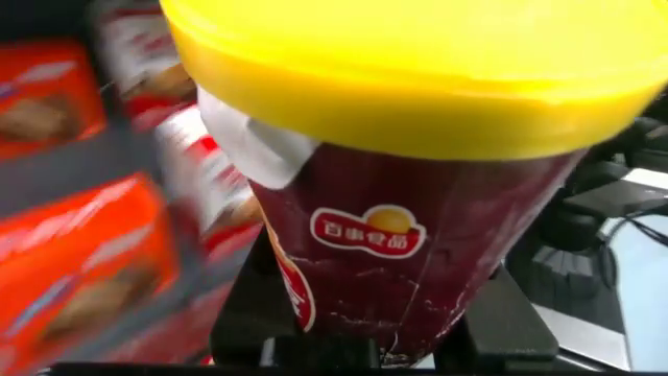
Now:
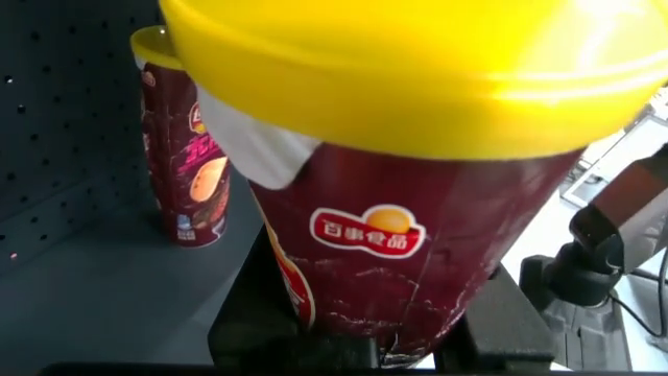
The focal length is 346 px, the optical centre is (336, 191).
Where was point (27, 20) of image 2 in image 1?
out of view
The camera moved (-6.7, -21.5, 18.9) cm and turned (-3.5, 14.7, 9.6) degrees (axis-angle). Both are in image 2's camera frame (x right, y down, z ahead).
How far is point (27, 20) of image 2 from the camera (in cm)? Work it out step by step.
Match in image 1: out of view, so can't triangulate
Depth by eye ≈ 23.2 cm
